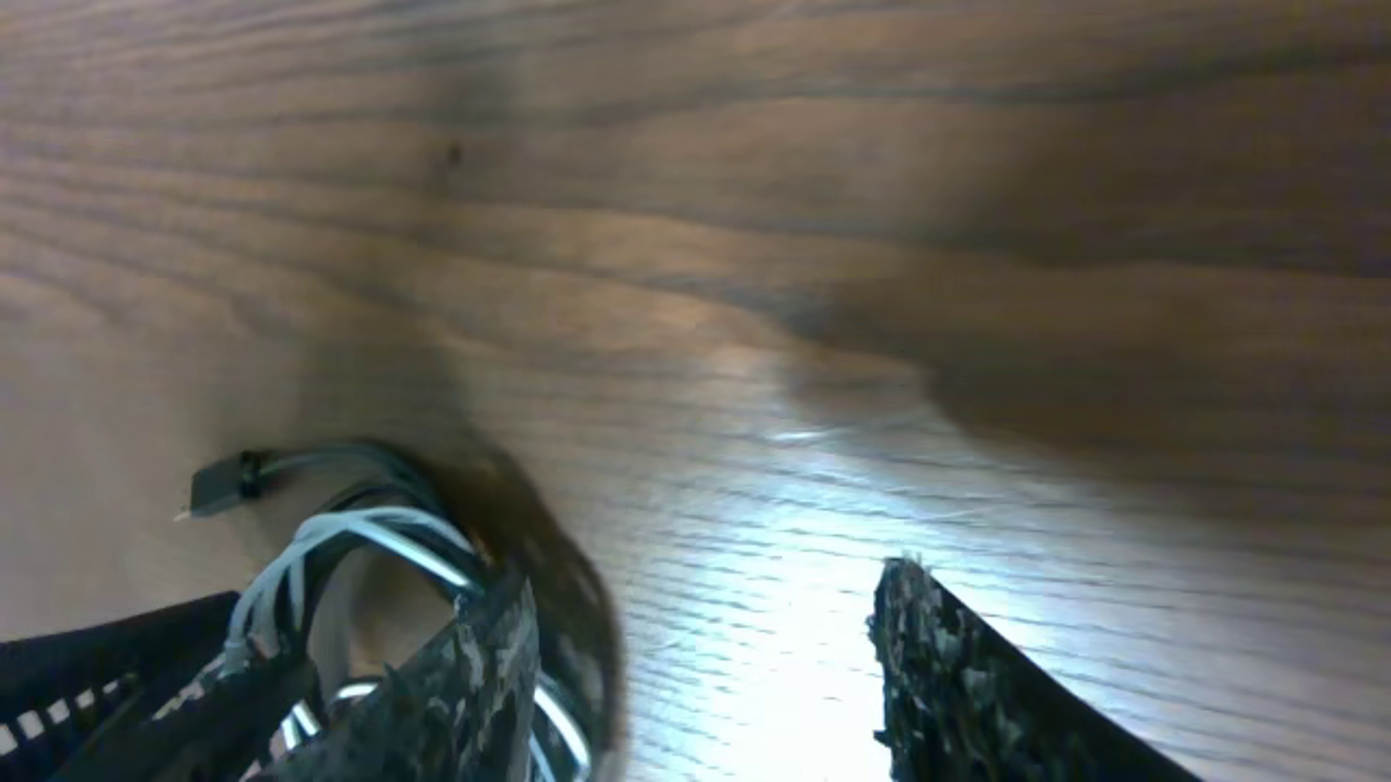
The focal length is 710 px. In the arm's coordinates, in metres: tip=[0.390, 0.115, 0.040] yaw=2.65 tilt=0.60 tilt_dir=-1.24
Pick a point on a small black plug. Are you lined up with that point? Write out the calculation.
Small black plug: pixel (229, 478)
Going straight down, the gripper lands at: (802, 557)
Offset right in the picture ≈ -0.182 m
Offset up in the picture ≈ 0.001 m
Picture right, in the arm's axes = (cos(yaw), sin(yaw)) = (cos(2.65), sin(2.65)) = (-0.882, 0.472)
Picture up, in the arm's axes = (-sin(yaw), cos(yaw)) = (-0.472, -0.882)
Move = offset right × picture right + offset up × picture up = -0.182 × (-0.882, 0.472) + 0.001 × (-0.472, -0.882) = (0.160, -0.087) m
Goal = tip + move = (0.390, 0.115) + (0.160, -0.087) = (0.550, 0.028) m
Distance to move = √(0.160² + (-0.087)²) = 0.182 m
Lined up (within 0.02 m)? 0.182 ≥ 0.02, so no
